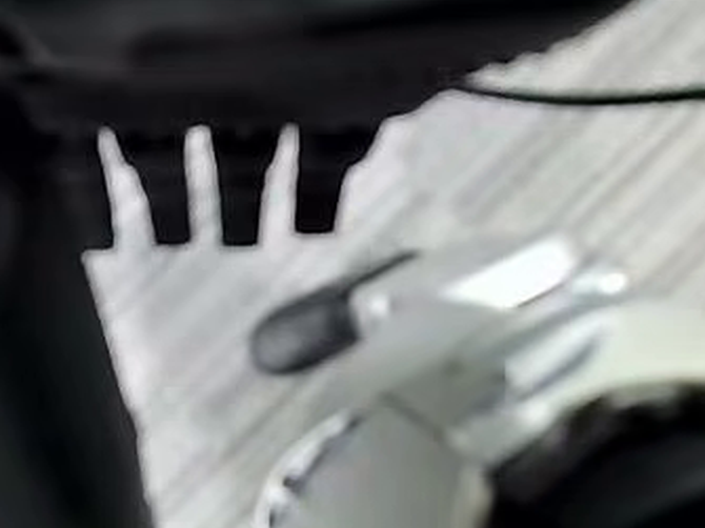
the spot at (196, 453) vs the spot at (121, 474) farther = the spot at (196, 453)
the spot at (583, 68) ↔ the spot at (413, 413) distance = 536 mm
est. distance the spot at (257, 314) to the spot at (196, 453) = 151 mm
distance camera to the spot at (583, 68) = 665 mm
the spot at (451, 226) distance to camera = 645 mm
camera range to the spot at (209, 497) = 622 mm
